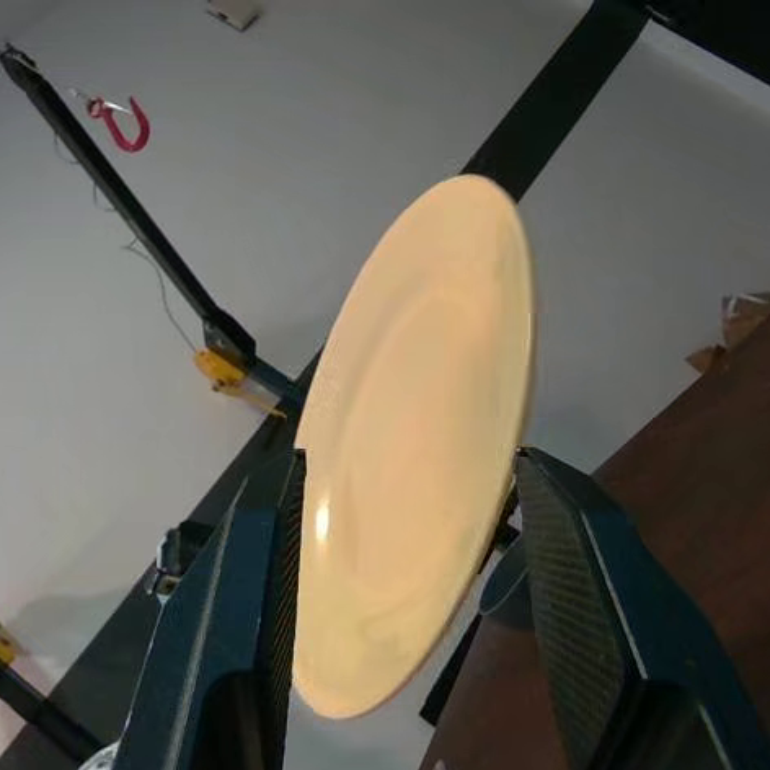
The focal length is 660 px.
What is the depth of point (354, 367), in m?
0.301
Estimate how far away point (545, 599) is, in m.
0.089
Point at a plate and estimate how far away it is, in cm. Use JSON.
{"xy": [416, 400], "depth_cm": 24.8}
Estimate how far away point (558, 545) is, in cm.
8.7
